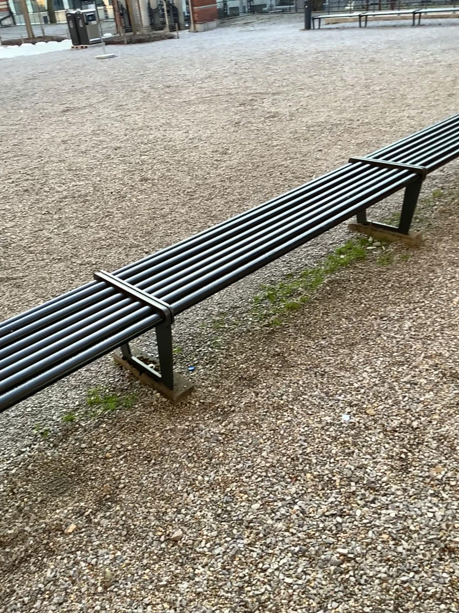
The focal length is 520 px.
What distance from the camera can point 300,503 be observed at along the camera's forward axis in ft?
5.90

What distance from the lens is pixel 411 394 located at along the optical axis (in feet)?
7.28

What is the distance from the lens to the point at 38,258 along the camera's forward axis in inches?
151

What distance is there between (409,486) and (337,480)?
24 centimetres

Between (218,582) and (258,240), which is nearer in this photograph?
(218,582)

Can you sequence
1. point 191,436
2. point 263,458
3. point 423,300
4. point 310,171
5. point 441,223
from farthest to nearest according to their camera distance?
point 310,171 → point 441,223 → point 423,300 → point 191,436 → point 263,458

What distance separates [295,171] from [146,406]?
323cm

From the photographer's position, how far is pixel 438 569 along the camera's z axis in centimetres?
157

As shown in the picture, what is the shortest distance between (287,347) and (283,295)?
18.7 inches

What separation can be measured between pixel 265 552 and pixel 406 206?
96.2 inches

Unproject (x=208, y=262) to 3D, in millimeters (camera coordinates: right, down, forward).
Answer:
(-96, -200, 2401)

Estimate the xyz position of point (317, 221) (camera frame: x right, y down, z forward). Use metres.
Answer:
(0.46, -0.45, 2.74)

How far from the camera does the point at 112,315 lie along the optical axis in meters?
2.11

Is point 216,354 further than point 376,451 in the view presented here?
Yes

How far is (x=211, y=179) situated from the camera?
4.87m

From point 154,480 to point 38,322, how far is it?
2.56ft

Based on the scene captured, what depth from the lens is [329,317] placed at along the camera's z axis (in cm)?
279

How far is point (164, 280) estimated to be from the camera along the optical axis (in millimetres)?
2294

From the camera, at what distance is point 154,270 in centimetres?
239

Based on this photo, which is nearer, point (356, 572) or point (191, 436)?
point (356, 572)

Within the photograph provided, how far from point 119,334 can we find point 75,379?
26.7 inches

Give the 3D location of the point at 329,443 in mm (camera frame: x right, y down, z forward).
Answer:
(387, 529, 2022)

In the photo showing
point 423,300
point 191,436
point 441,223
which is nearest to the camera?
point 191,436
